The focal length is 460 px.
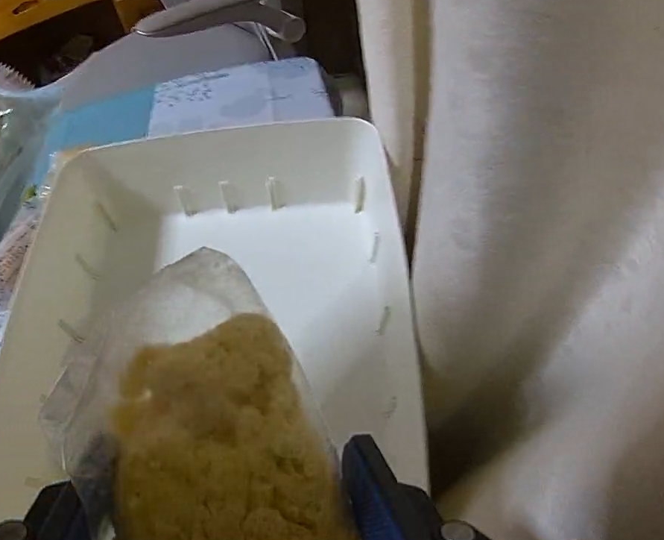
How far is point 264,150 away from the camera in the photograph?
33.8 centimetres

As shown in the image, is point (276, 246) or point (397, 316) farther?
point (276, 246)

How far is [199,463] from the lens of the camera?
0.283ft

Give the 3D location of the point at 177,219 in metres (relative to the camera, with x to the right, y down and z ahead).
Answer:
(-0.133, -0.046, 0.381)

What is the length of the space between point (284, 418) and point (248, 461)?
0.013 metres

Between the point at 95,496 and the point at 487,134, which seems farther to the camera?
the point at 487,134

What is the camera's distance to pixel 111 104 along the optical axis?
50.5 cm

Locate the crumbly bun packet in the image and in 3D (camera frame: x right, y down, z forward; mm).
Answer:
[231,481], at (-20, 44, 86)

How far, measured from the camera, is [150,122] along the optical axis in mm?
474

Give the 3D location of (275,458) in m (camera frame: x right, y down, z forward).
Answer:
(-0.011, 0.040, 0.092)

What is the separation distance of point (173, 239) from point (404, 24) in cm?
25.5

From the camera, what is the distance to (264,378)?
0.332 ft

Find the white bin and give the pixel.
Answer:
[393, 289]

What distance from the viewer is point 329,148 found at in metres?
0.341

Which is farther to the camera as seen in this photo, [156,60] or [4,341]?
[156,60]

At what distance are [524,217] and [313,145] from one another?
23.4cm

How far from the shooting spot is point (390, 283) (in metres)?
0.289

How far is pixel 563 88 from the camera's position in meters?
0.090

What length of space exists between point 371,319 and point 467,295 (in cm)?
16.4
